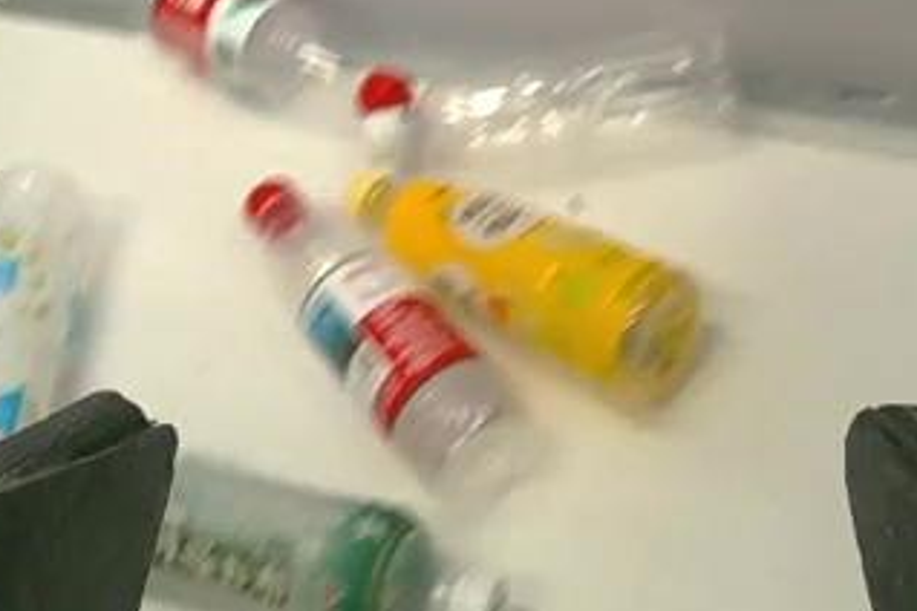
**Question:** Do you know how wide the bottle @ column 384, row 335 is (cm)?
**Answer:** 5.6

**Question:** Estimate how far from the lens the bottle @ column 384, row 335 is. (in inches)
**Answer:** 23.6

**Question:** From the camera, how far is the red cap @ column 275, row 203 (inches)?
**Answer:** 27.6

